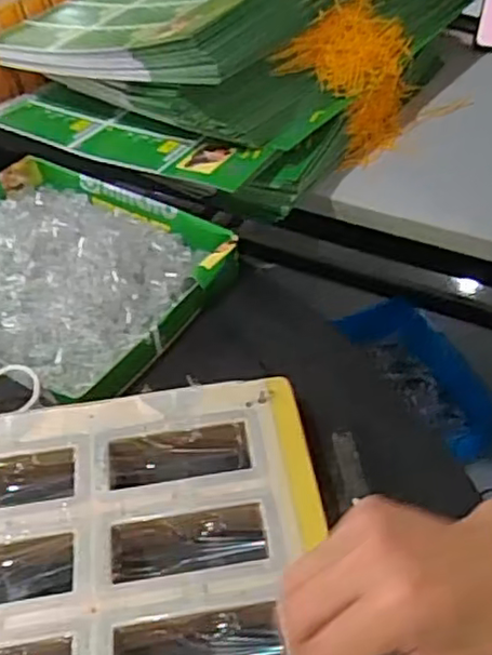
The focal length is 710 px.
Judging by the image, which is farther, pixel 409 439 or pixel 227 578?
pixel 409 439

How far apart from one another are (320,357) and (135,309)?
0.157 m

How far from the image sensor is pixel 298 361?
567 mm

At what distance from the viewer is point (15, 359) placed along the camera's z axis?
1.842 feet

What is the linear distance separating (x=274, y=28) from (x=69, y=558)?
46.2cm

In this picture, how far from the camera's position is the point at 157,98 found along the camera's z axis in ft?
2.100

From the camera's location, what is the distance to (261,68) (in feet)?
2.172

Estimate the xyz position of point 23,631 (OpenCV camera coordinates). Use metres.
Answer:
(-0.123, 0.167, 0.394)

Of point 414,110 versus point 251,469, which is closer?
point 251,469

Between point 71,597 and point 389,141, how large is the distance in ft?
1.831

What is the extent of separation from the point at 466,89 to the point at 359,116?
0.182 meters

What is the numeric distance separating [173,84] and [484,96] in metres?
0.381

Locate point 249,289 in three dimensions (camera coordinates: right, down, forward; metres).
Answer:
(0.003, -0.034, 0.625)

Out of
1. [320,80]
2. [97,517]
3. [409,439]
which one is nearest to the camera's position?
[97,517]

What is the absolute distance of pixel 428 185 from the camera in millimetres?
714

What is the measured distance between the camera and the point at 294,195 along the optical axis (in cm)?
66.1

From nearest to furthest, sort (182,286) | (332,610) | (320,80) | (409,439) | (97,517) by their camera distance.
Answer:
(332,610) → (97,517) → (409,439) → (182,286) → (320,80)

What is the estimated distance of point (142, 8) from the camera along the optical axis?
74.2 centimetres

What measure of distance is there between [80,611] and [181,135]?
1.486 feet

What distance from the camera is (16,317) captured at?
1.921 feet

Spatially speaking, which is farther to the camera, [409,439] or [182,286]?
[182,286]

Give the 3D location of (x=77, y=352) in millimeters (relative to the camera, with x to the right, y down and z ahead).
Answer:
(-133, 20, 563)

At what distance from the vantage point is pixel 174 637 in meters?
0.389
